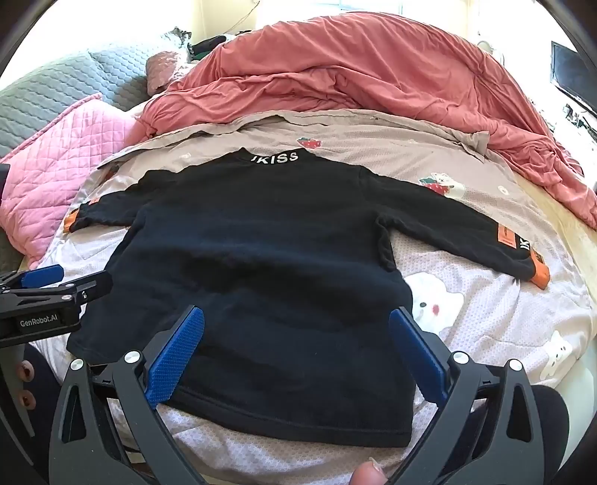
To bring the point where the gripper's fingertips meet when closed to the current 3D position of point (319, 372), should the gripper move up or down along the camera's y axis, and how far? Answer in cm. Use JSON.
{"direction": "down", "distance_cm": 7.5}

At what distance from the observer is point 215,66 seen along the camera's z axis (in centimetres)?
56.1

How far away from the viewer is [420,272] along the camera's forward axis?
252 mm

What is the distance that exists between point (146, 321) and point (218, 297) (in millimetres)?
96

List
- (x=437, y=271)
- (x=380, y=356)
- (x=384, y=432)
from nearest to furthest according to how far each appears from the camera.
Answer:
(x=384, y=432)
(x=380, y=356)
(x=437, y=271)

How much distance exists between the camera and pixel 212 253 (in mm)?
262

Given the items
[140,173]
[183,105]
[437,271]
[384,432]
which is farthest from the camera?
[183,105]

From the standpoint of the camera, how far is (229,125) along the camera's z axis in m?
0.574

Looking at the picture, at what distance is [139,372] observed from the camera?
0.057 metres

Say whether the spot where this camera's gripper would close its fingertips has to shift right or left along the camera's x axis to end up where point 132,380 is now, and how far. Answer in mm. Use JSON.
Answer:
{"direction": "left", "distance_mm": 53}

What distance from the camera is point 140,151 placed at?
1.626 feet

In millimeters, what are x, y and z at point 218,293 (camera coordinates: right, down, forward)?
(-87, 53, 241)

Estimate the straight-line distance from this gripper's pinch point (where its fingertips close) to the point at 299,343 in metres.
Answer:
0.090

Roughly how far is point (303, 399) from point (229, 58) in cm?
84.8

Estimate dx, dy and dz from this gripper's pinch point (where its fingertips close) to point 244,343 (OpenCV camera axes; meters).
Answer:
(-0.051, 0.057, 0.073)

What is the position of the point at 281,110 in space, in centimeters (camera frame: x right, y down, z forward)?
(-4.2, -38.0, 56.5)

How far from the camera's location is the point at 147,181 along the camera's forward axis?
1.320 feet

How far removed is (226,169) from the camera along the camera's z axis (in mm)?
415

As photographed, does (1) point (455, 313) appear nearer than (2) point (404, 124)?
Yes

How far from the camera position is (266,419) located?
0.151 m

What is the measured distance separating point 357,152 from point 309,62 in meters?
0.361

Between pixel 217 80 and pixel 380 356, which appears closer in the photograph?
pixel 380 356

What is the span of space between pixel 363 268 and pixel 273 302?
0.105 m

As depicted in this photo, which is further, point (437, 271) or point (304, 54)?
point (304, 54)

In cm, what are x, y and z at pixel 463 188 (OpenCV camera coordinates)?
(32.3, -11.1, 34.5)

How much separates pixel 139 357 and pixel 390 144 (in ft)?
1.929

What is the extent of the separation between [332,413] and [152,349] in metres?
0.156
